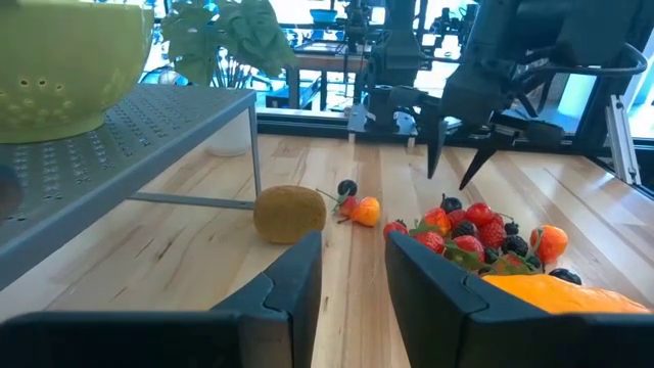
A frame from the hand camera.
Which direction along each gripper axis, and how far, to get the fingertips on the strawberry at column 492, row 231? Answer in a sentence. It's 15.3 cm to the right, 10.0 cm down and 20.1 cm forward.
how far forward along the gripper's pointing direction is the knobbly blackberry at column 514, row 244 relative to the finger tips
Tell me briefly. About 18.4 cm, forward only.
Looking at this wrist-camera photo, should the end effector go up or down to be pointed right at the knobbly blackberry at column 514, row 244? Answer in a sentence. Shift down.
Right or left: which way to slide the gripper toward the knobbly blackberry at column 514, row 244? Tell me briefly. Right, as far as I can tell.
